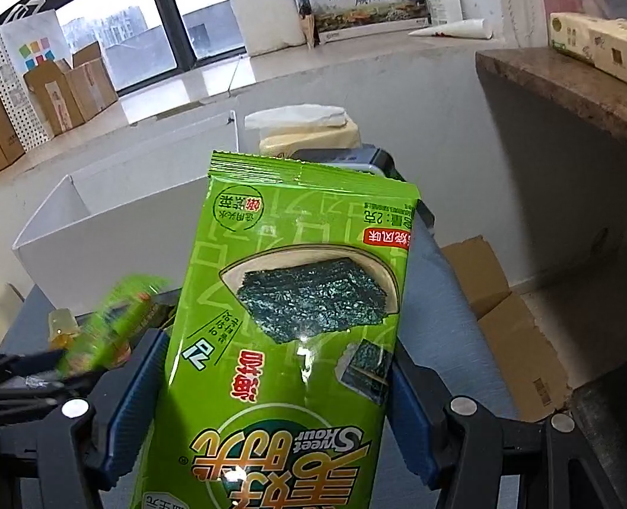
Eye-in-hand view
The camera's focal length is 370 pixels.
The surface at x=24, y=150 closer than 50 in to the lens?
yes
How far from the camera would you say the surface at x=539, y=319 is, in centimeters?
92.9 cm
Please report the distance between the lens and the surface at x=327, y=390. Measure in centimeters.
9.7 cm
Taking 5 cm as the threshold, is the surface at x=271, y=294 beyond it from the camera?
yes
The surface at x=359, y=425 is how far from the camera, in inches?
3.7 in
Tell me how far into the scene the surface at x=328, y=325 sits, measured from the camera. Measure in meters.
0.104 m
